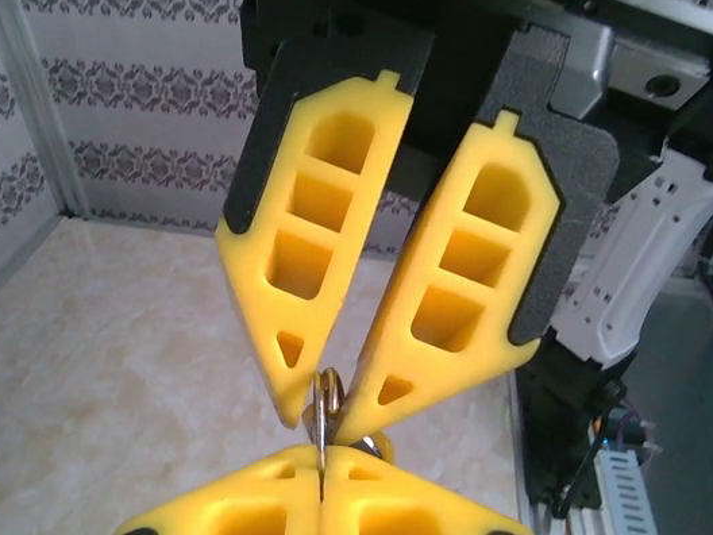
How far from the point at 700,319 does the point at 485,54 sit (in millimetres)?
789

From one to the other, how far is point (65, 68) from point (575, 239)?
862mm

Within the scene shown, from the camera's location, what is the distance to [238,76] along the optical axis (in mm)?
734

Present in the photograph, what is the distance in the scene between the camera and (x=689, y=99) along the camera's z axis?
4.51 inches

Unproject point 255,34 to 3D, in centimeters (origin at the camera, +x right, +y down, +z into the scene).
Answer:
(-2.4, -5.6, 12.6)

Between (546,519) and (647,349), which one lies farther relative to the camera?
(647,349)

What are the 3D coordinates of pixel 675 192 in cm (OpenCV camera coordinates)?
(23.1, -5.4, 40.1)

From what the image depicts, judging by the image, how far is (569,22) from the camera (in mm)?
102

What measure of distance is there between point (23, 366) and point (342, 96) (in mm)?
683

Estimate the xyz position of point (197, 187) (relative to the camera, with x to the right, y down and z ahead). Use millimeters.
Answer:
(-263, -133, 867)

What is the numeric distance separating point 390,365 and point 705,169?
38.2 centimetres

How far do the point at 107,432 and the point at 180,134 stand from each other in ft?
1.507

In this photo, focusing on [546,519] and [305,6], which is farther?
[546,519]

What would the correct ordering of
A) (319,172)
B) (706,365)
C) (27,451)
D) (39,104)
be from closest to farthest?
(319,172) → (27,451) → (706,365) → (39,104)

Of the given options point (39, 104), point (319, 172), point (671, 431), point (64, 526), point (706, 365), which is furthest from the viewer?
point (39, 104)

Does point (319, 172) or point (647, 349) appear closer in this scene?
point (319, 172)

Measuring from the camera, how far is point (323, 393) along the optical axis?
0.093 meters

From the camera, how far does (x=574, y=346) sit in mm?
497

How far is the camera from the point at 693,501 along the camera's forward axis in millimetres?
551

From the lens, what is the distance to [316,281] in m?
0.103

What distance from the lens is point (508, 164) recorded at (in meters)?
0.096

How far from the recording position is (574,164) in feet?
0.319

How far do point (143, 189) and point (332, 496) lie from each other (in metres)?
0.906
